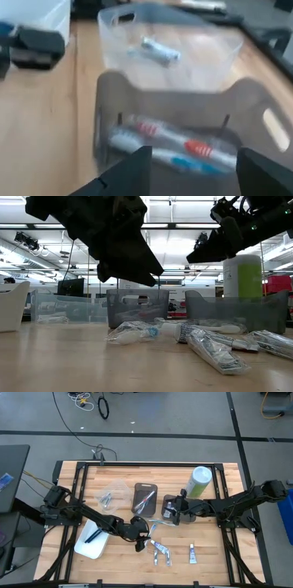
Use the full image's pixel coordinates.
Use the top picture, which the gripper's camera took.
claw tip to the small packet at (160, 50) distance ... 16 inches.
